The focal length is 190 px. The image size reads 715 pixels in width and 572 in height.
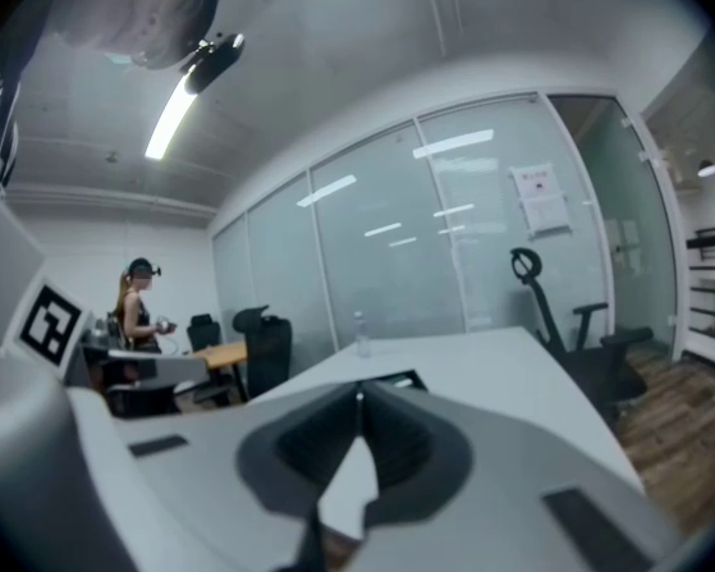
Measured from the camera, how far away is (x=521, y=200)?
3.229 ft

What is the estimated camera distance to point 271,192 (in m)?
2.045

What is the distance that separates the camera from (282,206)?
1.976 meters

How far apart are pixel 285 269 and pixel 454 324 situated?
1673 millimetres

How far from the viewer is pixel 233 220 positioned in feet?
8.098

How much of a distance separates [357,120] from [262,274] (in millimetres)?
1942

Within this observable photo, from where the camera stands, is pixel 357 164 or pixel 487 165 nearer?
pixel 487 165

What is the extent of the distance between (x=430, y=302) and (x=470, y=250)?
0.454 m

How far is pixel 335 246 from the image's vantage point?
1666 mm

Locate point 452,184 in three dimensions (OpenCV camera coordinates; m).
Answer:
(0.670, -0.722, 1.196)

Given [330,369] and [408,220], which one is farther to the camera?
[408,220]

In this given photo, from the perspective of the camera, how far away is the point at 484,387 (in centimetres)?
45.0

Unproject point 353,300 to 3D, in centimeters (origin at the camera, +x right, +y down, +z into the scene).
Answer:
(-3.2, 11.8, 160.1)

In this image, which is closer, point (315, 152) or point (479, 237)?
point (479, 237)

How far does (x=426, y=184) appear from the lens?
128.0 centimetres

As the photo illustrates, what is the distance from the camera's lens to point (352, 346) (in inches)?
46.77

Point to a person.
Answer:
(137, 309)

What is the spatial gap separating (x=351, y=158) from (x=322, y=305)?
4.524ft
